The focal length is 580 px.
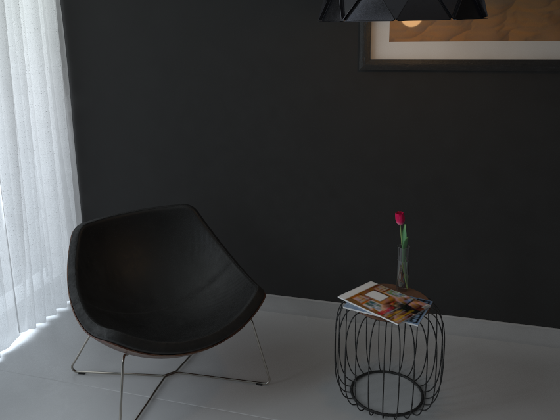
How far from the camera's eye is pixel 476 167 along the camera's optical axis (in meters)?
2.76

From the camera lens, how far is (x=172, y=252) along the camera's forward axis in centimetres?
286

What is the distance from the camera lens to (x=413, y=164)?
2829mm

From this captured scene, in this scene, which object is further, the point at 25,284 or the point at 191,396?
the point at 25,284

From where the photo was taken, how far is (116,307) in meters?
2.58

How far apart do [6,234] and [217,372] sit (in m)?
1.22

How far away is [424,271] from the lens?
2.99 m

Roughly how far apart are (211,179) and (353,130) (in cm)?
82

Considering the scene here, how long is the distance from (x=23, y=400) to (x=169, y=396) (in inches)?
24.7

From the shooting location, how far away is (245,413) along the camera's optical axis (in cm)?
248

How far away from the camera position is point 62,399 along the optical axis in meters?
2.56

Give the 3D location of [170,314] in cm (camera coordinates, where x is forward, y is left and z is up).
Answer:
(267, 50, -47)

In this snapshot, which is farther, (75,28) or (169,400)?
(75,28)

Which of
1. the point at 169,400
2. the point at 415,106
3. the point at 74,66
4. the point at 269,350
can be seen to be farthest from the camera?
the point at 74,66

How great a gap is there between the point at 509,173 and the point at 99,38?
86.3 inches

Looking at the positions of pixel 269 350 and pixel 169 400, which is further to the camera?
pixel 269 350

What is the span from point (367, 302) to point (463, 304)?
808 millimetres

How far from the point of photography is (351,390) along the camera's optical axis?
2.60 metres

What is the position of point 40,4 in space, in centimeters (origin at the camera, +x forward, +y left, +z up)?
(285, 122, 105)

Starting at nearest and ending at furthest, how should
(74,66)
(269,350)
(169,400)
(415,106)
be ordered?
(169,400)
(415,106)
(269,350)
(74,66)

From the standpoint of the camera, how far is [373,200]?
2.94 metres

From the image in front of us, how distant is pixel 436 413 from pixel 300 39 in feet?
5.79

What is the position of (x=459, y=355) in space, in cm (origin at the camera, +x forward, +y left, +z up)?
(287, -85, -69)
